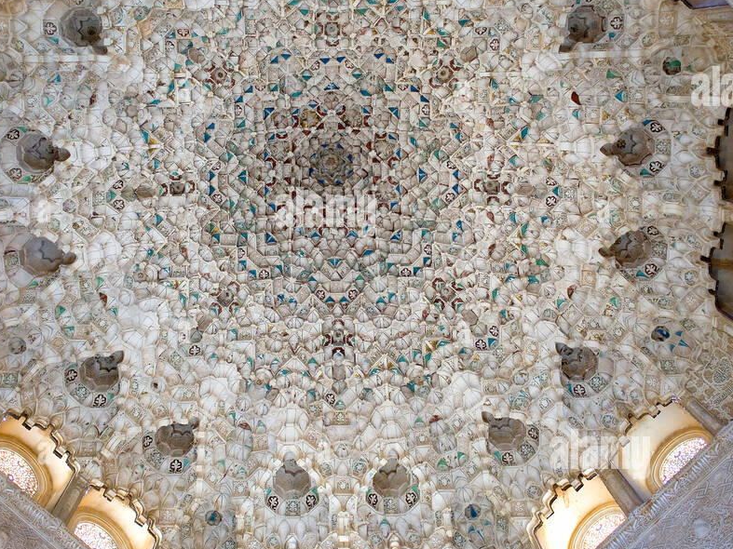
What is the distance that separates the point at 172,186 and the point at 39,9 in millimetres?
2840

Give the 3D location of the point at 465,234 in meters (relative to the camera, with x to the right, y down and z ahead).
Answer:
(1.44, -0.58, 10.82)

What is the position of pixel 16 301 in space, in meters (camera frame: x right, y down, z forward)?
(-4.70, 0.36, 9.59)

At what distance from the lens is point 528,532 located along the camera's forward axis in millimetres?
9597

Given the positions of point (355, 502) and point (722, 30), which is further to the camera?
point (355, 502)

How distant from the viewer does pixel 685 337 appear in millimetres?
9689

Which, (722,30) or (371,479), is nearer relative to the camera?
(722,30)

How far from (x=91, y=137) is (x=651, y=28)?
742 centimetres

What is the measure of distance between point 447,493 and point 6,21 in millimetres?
8477

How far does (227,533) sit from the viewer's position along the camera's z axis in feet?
32.2

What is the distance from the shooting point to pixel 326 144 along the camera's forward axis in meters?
10.8

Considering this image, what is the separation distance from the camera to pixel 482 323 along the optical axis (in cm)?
1078

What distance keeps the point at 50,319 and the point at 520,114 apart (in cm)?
707

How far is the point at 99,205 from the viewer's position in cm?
992

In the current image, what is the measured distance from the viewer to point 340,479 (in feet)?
34.1

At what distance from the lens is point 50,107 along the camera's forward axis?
9.46 metres

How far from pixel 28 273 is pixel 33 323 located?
69 centimetres

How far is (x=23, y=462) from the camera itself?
30.2ft

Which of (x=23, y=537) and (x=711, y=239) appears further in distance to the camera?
(x=711, y=239)

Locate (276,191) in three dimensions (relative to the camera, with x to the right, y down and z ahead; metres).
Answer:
(-1.35, -1.24, 10.80)

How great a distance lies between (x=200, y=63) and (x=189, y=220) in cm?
223
